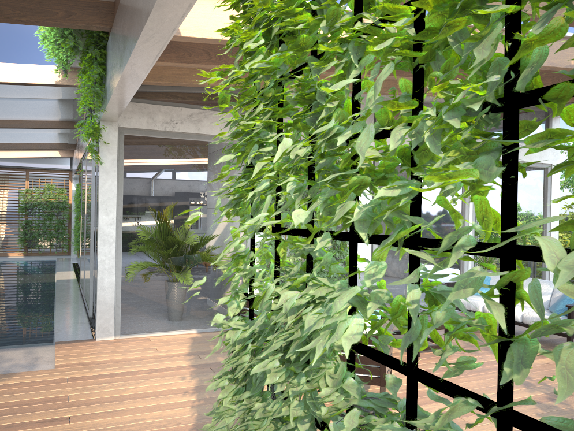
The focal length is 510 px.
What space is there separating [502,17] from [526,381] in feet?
17.0

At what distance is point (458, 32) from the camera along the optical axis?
782 mm

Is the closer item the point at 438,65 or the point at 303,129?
the point at 438,65

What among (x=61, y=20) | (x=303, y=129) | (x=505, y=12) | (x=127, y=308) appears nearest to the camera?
(x=505, y=12)

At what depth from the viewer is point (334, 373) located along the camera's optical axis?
42.8 inches

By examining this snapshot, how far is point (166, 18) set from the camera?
294 centimetres

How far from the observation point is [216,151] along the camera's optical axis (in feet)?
22.8

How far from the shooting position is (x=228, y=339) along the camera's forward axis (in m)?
1.60

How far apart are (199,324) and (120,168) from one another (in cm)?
230

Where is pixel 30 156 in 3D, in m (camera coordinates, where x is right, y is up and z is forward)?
(-8.43, 1.93, 16.85)

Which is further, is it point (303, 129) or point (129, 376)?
point (129, 376)

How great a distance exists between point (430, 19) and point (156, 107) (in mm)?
6120

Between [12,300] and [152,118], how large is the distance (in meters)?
5.24

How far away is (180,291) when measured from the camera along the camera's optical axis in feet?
22.3

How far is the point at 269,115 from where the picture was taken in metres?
1.41

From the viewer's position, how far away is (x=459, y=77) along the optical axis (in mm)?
6851

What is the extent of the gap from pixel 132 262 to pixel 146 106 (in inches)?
78.8

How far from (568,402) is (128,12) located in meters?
4.87

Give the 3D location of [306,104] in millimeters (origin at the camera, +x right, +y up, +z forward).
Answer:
(48, 275, 1274)

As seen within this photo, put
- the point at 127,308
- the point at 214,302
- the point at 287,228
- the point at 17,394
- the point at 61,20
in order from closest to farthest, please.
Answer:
the point at 287,228, the point at 17,394, the point at 61,20, the point at 127,308, the point at 214,302

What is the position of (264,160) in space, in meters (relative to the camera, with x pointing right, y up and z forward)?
(-0.06, 0.14, 1.31)

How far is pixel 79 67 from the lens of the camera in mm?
7380

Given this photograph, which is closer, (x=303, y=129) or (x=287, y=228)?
(x=303, y=129)
